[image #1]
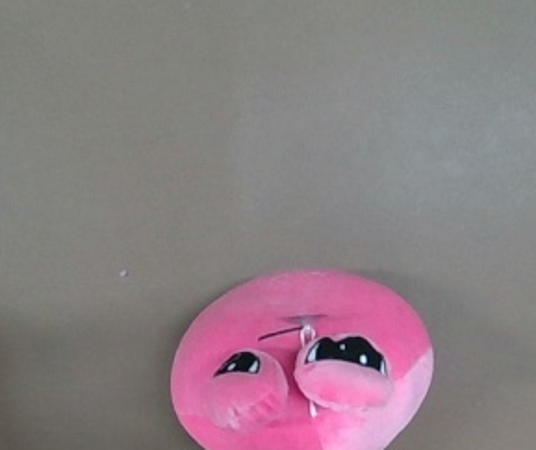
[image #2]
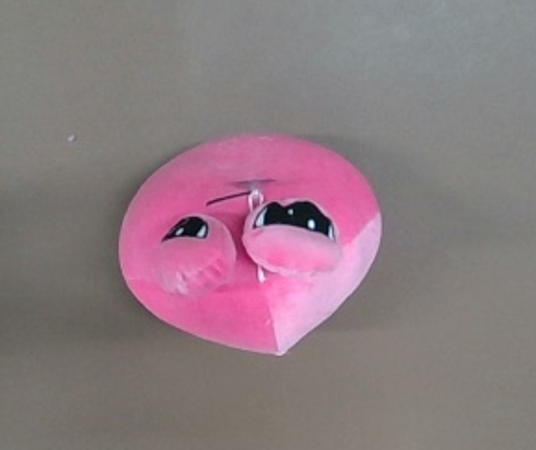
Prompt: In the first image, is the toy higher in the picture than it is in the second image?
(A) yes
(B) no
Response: (B) no

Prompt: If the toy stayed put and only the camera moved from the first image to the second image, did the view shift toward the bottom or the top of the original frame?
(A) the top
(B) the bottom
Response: (B) the bottom

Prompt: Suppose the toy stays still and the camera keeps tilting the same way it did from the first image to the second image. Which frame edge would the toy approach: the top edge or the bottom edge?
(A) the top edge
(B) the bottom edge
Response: (A) the top edge

